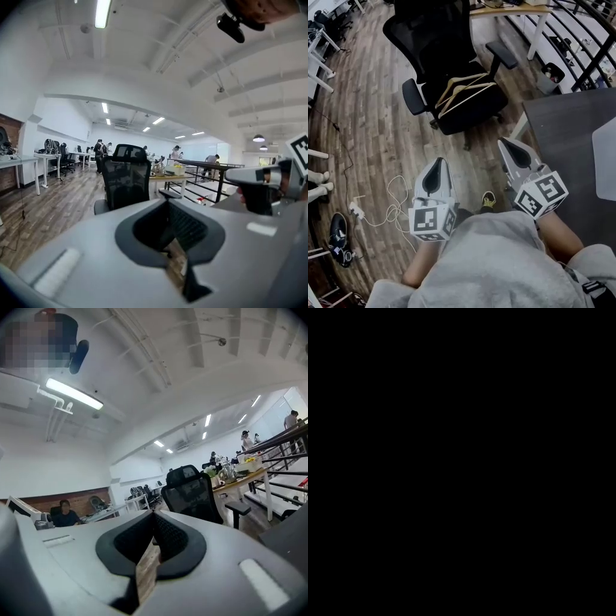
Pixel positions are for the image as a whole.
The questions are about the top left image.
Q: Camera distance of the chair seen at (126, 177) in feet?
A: 2.9 feet.
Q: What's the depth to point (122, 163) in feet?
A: 2.9 feet.
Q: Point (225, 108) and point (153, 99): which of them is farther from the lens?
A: Point (225, 108).
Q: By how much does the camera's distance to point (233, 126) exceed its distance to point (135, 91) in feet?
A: 7.3 feet.
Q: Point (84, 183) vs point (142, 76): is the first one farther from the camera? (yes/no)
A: Yes.
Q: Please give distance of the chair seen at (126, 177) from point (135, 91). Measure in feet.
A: 6.9 feet.
